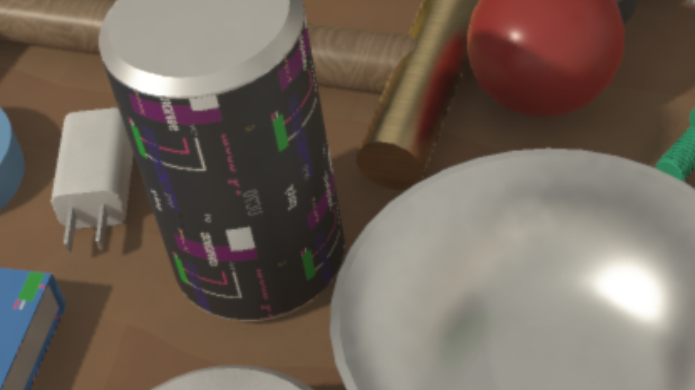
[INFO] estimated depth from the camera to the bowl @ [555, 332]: 0.47 meters
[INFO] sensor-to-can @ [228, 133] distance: 0.41 meters
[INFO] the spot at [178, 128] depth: 0.41 meters
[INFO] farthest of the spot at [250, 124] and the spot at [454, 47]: the spot at [454, 47]
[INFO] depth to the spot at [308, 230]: 0.46 meters
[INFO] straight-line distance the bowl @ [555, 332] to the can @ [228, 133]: 0.14 meters
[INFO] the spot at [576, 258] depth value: 0.47 meters
